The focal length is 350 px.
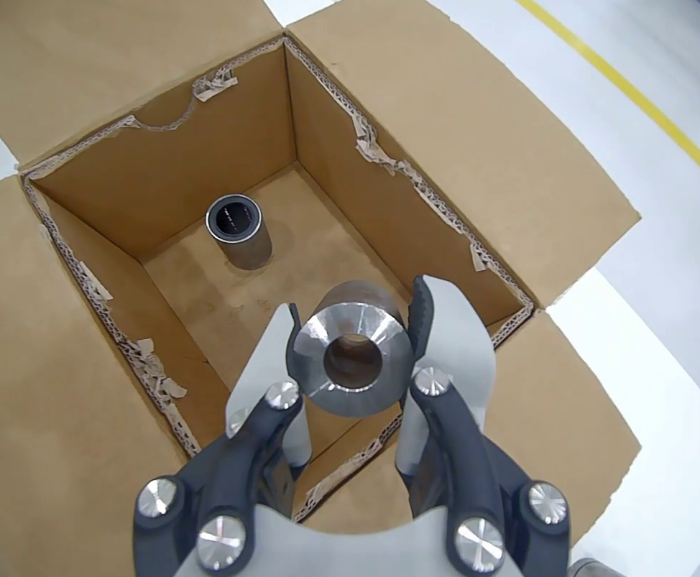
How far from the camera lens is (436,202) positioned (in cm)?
25.2

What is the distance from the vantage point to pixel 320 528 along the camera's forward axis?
0.183 meters

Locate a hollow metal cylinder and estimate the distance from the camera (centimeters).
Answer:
(352,367), 10.6 centimeters

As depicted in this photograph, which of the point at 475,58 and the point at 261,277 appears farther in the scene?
the point at 261,277

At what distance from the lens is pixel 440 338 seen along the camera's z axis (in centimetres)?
9.2

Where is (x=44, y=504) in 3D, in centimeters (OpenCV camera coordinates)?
(-16.9, 11.8, 17.5)

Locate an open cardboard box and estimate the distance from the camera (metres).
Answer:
[96, 70], 0.251 metres

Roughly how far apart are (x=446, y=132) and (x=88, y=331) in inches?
10.90

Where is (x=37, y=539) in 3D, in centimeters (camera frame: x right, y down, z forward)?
(-17.1, 13.6, 16.9)

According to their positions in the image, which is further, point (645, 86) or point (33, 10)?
point (645, 86)

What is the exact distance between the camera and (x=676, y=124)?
1.370 meters

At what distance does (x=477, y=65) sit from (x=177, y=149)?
0.869 feet

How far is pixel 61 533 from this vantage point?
0.561 ft

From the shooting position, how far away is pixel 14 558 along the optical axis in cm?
16.5

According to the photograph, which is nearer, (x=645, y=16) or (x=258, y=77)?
(x=258, y=77)

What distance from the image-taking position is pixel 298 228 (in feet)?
1.320

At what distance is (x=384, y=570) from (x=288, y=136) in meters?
0.405

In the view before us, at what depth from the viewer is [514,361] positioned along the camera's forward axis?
216 mm

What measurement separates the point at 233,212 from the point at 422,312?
289 millimetres
